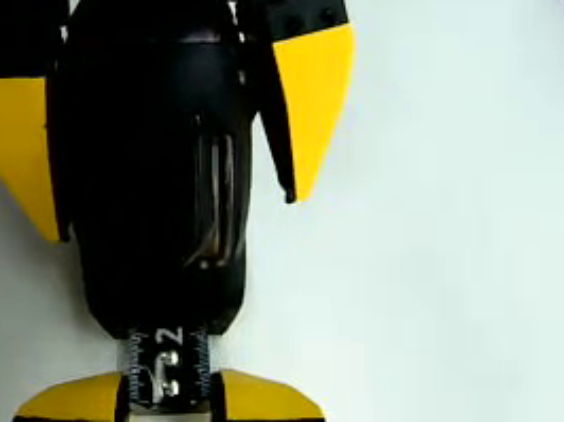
**At what distance from the camera does the tape measure at (149, 164) appear? Round it. Reply in plain English.**
9 centimeters from the camera.

**So how much further back is the spot at pixel (446, 247) than the spot at pixel (369, 348), then? Round it. Reply in plain English.**
Around 3 centimeters deeper.

**Which lies at the greater depth: the blade at (168, 365) or the spot at pixel (529, 92)? Reply in plain English.**
The more distant is the spot at pixel (529, 92).

**I'd like the distance from the camera to the spot at pixel (285, 276). Round it. Reply in plain English.**
Its depth is about 16 centimeters.

**The spot at pixel (446, 247) is how far from the spot at pixel (446, 174)? Round it. Reply in plain English.**
Roughly 4 centimeters in a straight line.

**Check: the spot at pixel (446, 174) nearer than 8.1 centimeters to camera?**
No

**I want to know how far the spot at pixel (54, 395) is from the camera. Round it. Reply in plain English.**
I'd estimate 8 centimeters.

**Measure the straight-line distance from the blade at (168, 365) to the tape measure at (149, 164). Round it. Reply in plain English.**
6 centimeters

